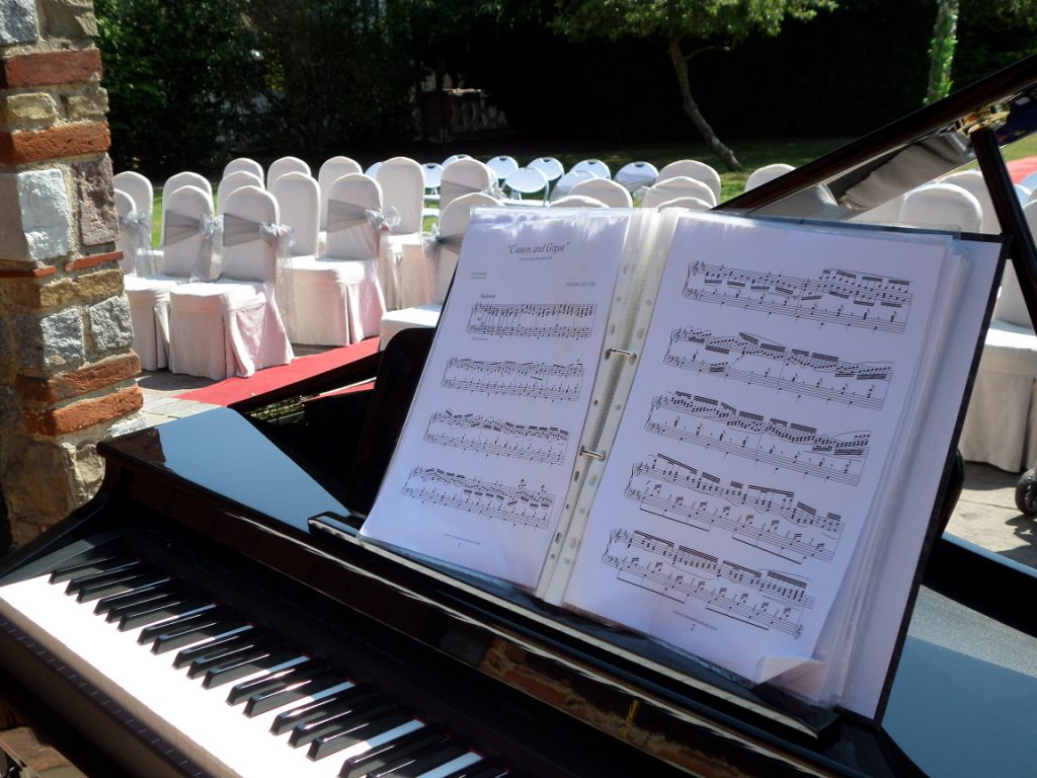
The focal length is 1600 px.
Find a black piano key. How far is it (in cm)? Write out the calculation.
Position in the image: (355, 734)
Edges: (306, 754), (412, 716)
Size in the image = sqrt((412 - 306)**2 + (754 - 716)**2) = 113 px
Actual size ~ 8.3 cm
Depth = focal length * actual size / size in the image = 1600 * 8.3 / 113 = 117.5 cm
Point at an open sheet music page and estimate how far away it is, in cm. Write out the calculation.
Position in the image: (759, 435)
Edges: (671, 643), (846, 229)
Size in the image = sqrt((846 - 671)**2 + (643 - 229)**2) = 449 px
Actual size ~ 31.0 cm
Depth = focal length * actual size / size in the image = 1600 * 31.0 / 449 = 110.5 cm
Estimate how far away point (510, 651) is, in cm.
116.0
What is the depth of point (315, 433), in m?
1.588
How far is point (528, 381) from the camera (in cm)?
122.2
